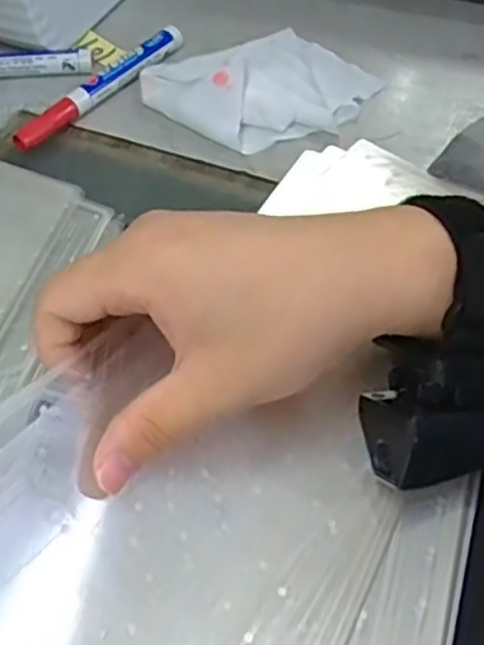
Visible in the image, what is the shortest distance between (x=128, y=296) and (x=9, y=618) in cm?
10.8

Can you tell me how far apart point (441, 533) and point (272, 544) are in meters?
0.061

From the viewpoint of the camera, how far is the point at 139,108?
447 mm

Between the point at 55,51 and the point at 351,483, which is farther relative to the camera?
the point at 55,51

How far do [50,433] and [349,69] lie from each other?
1.069 feet

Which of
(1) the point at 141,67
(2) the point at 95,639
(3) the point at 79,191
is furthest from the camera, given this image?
(1) the point at 141,67

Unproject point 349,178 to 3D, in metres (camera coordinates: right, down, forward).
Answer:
(0.058, -0.079, 0.395)

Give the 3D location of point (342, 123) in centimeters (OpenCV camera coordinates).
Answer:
(6.0, -12.0, 43.3)

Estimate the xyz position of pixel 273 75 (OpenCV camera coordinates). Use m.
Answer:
(0.021, -0.157, 0.449)

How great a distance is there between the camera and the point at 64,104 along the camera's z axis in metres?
0.427

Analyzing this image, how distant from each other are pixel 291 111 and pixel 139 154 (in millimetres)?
97

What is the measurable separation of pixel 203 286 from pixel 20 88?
0.292 m

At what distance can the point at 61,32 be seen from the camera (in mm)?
466

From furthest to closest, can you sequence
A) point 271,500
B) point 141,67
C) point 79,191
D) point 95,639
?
point 141,67 > point 79,191 > point 271,500 > point 95,639

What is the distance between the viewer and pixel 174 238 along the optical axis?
25.3cm

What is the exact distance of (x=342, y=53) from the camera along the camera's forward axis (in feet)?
1.579

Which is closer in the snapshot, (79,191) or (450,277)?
(450,277)

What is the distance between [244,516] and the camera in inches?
11.20

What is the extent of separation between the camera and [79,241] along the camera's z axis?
37.7 cm

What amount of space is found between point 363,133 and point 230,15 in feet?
0.532

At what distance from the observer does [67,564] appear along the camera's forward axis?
0.258m

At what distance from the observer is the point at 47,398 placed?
0.862ft

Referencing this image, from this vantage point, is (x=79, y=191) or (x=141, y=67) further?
(x=141, y=67)
